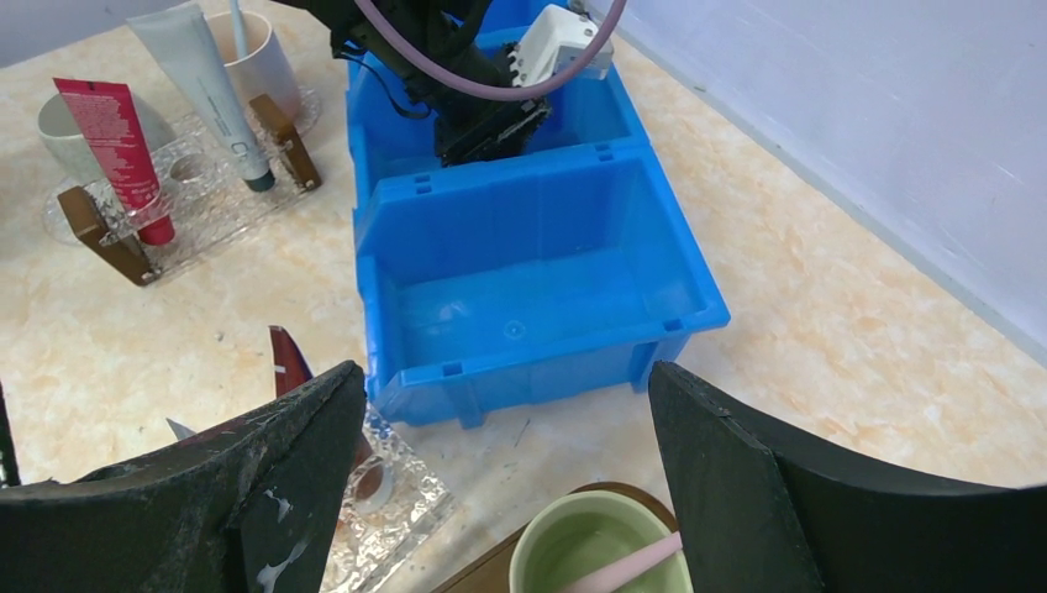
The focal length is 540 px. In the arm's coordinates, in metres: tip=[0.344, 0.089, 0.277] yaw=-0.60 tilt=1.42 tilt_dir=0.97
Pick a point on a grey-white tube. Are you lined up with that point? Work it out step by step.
Grey-white tube: pixel (172, 31)
Going straight down, the gripper lands at: (514, 525)
Error right in the picture: about -0.249 m
Error up in the picture: about 0.305 m
Picture right, in the arm's axes = (cos(yaw), sin(yaw)) = (cos(-0.60), sin(-0.60)) = (0.825, -0.565)
Picture up, in the arm's axes = (-sin(yaw), cos(yaw)) = (0.565, 0.825)
Move = error right * picture right + error up * picture up = -0.249 * (0.825, -0.565) + 0.305 * (0.565, 0.825) = (-0.033, 0.392) m
Goal = tip + move = (0.344, 0.089) + (-0.033, 0.392) = (0.311, 0.481) m
Distance to move = sqrt((-0.033)^2 + 0.392^2) = 0.393 m
Lined up (within 0.02 m)? 0.393 >= 0.02, so no
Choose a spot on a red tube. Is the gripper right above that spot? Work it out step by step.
Red tube: pixel (99, 101)
Going straight down, the gripper lands at: (514, 525)
Error right in the picture: about -0.302 m
Error up in the picture: about 0.263 m
Picture right, in the arm's axes = (cos(yaw), sin(yaw)) = (cos(-0.60), sin(-0.60)) = (0.825, -0.565)
Picture up, in the arm's axes = (-sin(yaw), cos(yaw)) = (0.565, 0.825)
Move = error right * picture right + error up * picture up = -0.302 * (0.825, -0.565) + 0.263 * (0.565, 0.825) = (-0.101, 0.388) m
Goal = tip + move = (0.344, 0.089) + (-0.101, 0.388) = (0.243, 0.477) m
Distance to move = sqrt((-0.101)^2 + 0.388^2) = 0.401 m
Lined up (within 0.02 m)? 0.401 >= 0.02, so no
